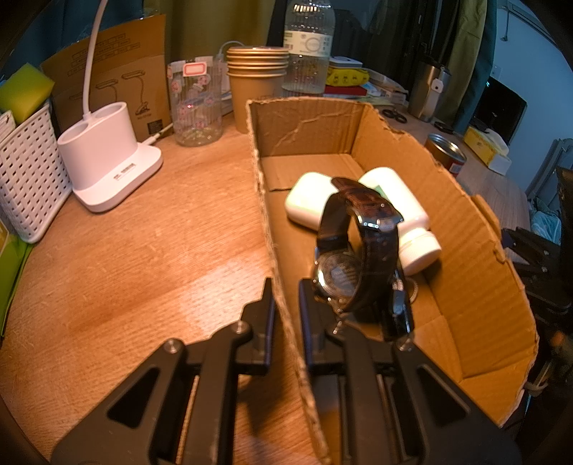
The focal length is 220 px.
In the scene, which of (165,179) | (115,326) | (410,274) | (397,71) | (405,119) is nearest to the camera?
(115,326)

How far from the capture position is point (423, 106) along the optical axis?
0.377 metres

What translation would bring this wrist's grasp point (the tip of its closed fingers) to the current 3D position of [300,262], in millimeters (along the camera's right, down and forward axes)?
(11, -14, 17)

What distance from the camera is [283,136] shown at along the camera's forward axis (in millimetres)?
207

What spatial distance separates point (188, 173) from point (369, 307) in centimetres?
19.7

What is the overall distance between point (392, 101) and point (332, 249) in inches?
21.16

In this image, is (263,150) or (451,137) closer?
(263,150)

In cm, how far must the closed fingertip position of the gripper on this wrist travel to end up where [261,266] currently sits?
2.4

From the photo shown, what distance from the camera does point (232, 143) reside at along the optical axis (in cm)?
24.0

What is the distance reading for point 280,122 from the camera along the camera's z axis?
195 mm

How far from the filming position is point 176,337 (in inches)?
4.23

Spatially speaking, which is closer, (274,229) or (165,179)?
(274,229)

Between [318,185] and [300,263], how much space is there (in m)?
0.060

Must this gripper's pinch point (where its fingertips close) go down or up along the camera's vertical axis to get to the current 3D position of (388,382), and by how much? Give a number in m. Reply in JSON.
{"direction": "down", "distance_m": 0.018}

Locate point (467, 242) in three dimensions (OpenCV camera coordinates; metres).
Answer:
(0.118, 0.007, 0.106)

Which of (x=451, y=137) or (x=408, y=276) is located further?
(x=451, y=137)

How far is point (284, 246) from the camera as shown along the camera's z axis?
0.154m

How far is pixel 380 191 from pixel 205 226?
130mm

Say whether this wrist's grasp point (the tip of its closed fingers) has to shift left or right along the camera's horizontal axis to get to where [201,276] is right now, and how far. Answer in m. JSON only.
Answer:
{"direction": "left", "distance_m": 0.054}

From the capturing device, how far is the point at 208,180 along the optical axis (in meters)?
0.194

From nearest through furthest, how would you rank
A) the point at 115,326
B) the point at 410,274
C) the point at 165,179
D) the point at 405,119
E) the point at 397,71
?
the point at 115,326
the point at 410,274
the point at 165,179
the point at 405,119
the point at 397,71

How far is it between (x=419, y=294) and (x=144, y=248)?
206mm

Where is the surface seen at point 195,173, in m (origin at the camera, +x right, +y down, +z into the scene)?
(-0.088, -0.058, 0.200)

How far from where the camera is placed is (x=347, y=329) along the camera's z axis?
7.5 cm

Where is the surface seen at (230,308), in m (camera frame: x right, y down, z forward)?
(-0.032, 0.046, 0.124)

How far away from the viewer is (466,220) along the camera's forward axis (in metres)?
0.106
